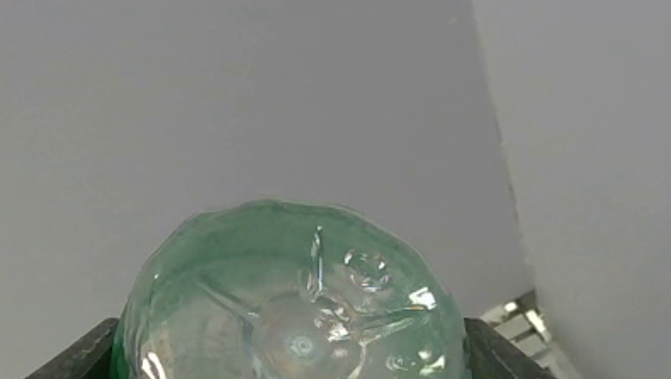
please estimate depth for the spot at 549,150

21.7 in

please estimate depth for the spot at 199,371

4.5 in

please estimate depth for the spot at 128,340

4.7 in

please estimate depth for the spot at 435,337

5.0 in

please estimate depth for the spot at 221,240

5.2 in

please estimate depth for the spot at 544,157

22.4 in

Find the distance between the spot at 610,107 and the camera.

16.8 in

